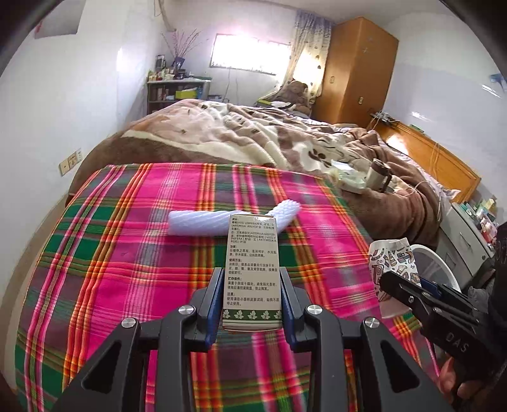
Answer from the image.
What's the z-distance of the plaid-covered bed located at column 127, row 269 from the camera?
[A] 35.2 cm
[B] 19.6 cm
B
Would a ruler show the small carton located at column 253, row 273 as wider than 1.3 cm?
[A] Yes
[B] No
A
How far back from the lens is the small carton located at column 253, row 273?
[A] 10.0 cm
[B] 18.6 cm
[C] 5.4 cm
A
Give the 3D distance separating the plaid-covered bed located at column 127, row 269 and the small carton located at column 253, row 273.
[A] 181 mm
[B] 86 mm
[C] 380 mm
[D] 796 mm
A
